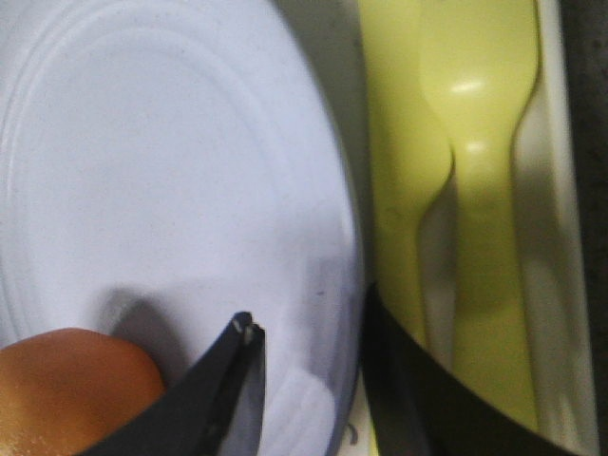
Input: how much do we shift the wrist sideways to center the fingers on the plate at (176, 199)
Output: left by 4.8 cm
Input: Does pointing the jaws straight at the plate at (176, 199) require an upward or a downward shift in the gripper camera image?
Output: up
Input: How far forward is the plate at (176, 199), measured from the fingertips along where the gripper points?
Output: 5.9 cm
